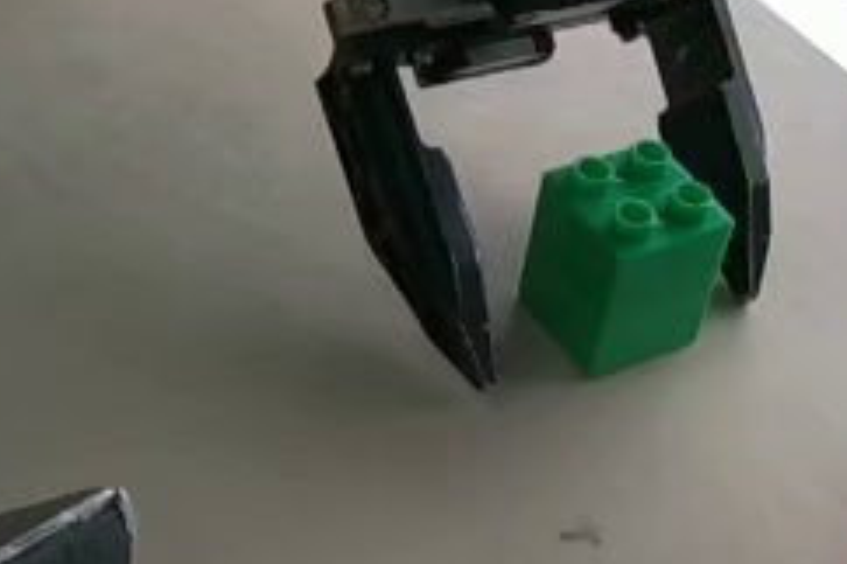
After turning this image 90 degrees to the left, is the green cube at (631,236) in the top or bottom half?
top

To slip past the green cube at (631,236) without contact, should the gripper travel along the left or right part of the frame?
left

